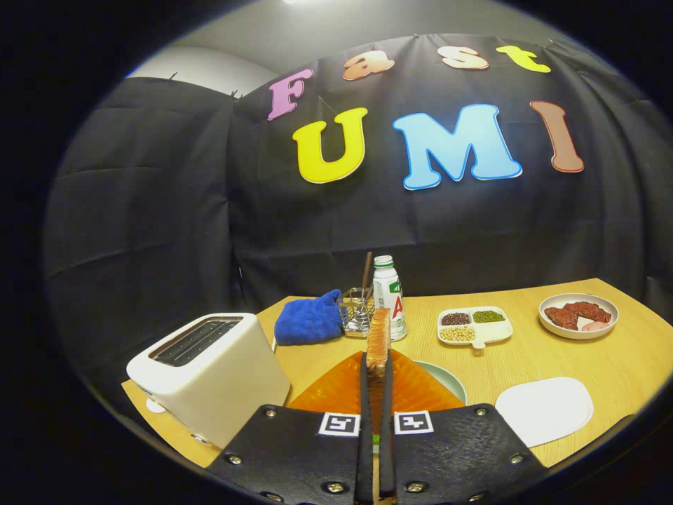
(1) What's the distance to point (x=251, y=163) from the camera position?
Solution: Depth: 38.0 in.
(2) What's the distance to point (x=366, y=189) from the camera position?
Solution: Depth: 28.3 in.
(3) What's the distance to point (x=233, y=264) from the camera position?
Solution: Depth: 43.4 in.
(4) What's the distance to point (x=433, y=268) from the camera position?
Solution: Depth: 25.5 in.
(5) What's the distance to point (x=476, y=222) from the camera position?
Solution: Depth: 21.9 in.
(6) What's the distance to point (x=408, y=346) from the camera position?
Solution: Depth: 16.4 in.
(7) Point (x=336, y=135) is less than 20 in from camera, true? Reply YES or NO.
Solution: NO
